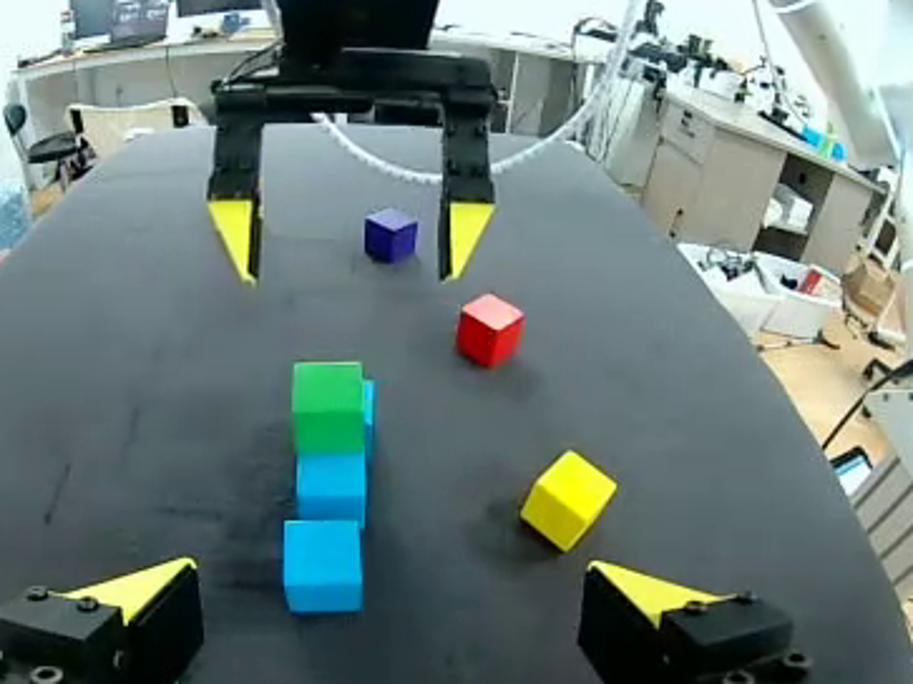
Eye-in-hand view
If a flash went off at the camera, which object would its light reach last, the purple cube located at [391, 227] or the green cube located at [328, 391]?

the purple cube

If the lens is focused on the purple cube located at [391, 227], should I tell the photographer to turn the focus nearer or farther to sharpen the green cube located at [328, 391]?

nearer

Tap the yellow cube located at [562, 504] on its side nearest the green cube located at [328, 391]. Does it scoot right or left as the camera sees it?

right

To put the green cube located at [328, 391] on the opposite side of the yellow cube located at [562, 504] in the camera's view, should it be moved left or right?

right

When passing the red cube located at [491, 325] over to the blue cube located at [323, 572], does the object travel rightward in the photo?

no

